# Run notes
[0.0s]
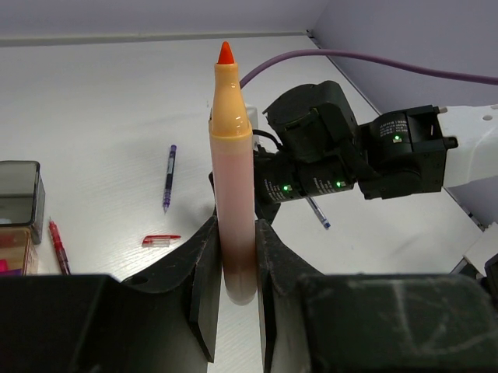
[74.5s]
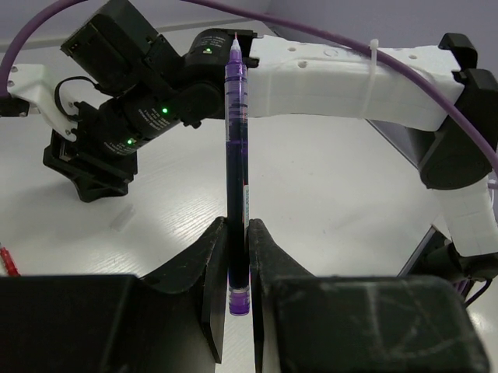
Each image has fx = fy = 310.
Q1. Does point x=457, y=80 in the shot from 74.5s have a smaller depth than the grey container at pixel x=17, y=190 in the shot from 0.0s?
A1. yes

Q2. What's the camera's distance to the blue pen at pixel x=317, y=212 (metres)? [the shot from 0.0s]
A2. 0.538

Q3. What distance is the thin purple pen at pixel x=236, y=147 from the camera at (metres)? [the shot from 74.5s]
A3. 0.131

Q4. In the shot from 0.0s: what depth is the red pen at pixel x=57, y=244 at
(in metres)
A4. 0.353

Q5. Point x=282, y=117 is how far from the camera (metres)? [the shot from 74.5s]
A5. 0.663

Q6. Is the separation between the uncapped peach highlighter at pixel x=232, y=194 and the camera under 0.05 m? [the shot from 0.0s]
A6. no

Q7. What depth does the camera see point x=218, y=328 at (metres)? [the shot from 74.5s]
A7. 0.101

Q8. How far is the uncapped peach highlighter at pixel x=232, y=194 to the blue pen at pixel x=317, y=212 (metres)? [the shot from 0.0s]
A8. 0.452

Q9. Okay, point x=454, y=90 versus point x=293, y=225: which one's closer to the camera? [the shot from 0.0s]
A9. point x=293, y=225

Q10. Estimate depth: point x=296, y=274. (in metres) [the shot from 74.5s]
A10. 0.079

